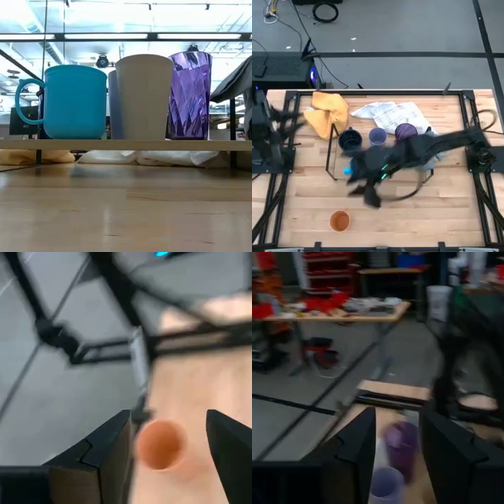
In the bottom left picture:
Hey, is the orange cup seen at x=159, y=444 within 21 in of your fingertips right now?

yep

